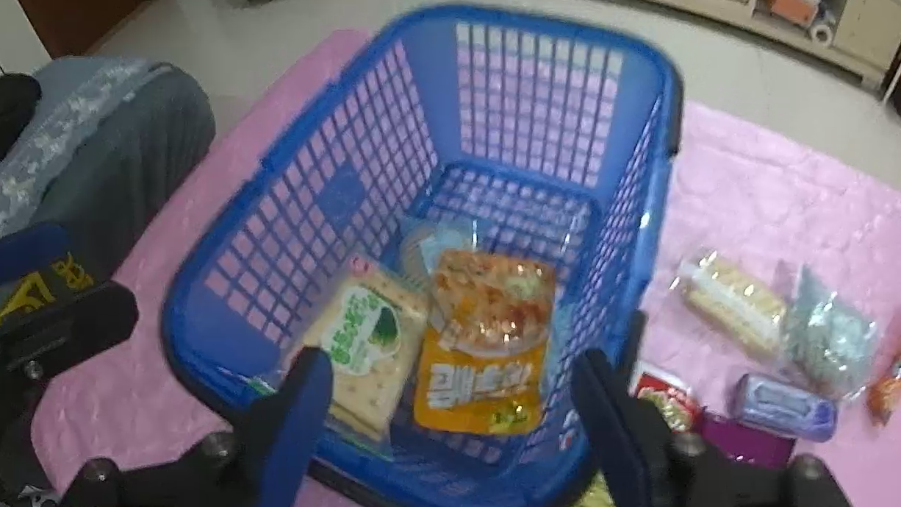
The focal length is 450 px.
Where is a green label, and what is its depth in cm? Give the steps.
Pixel: (369, 335)
Endpoints: (335, 321), (397, 349)
Apparent size = sqrt((397 - 335)**2 + (349 - 321)**2) = 68 px
Physical size ~ 3.3 cm
Depth = focal length * physical size / apparent size = 450 * 3.3 / 68 = 21.8 cm
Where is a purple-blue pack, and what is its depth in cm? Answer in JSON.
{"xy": [784, 405], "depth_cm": 20.1}
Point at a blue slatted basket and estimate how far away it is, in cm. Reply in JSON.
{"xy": [273, 246], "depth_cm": 20.9}
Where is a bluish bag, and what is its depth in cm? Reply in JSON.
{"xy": [832, 335], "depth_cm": 20.1}
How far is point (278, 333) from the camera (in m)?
0.221
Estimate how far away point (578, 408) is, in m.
0.102
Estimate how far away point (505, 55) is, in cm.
27.3
